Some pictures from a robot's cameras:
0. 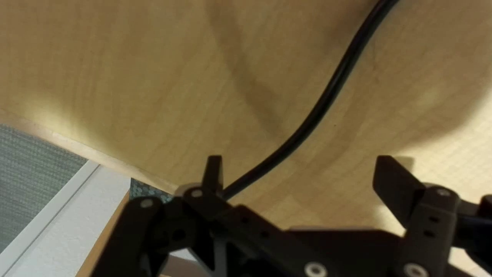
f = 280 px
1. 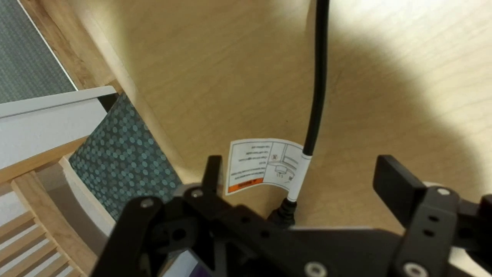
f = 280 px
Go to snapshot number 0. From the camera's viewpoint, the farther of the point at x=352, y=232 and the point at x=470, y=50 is the point at x=470, y=50.
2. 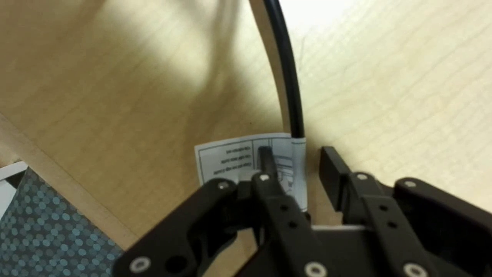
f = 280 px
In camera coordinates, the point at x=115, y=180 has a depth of 180 millimeters.
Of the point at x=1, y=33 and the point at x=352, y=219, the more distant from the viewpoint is the point at x=1, y=33.
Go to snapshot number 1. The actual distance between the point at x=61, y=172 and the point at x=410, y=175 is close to 906 millimeters.
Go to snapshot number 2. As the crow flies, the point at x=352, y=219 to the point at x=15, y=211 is 608 millimeters.
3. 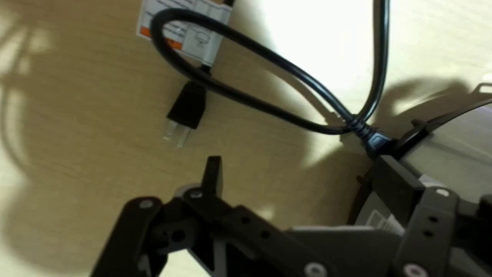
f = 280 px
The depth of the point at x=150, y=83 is 229 millimeters.
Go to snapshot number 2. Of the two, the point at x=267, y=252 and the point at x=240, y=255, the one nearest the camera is the point at x=267, y=252.
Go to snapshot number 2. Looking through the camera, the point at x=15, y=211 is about 506 millimeters away.
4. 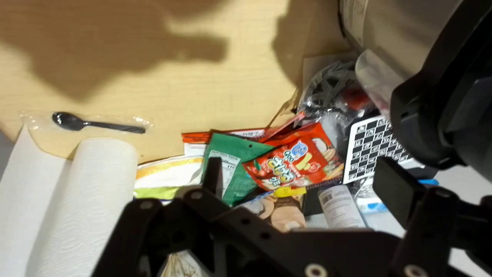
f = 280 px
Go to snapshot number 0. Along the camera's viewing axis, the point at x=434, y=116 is 174 millimeters out.
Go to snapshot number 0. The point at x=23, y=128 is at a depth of 211 millimeters.
